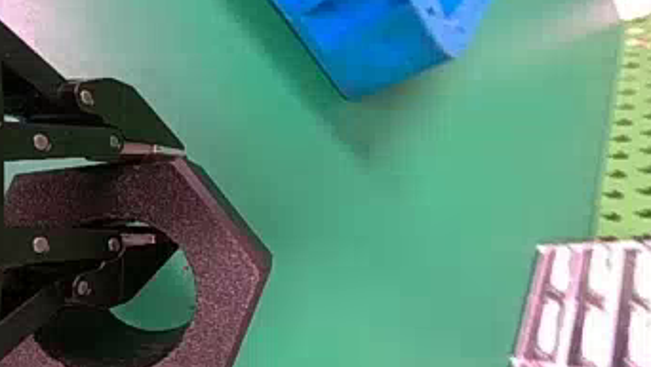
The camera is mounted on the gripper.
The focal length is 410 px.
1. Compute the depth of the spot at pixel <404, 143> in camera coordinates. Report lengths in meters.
0.387
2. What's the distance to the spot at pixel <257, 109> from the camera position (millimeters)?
289
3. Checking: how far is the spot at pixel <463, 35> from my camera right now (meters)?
0.278
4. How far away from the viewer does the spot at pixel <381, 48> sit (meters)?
0.291
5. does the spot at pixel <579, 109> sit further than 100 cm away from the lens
no
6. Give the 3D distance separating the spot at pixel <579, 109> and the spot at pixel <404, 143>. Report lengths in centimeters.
50.6
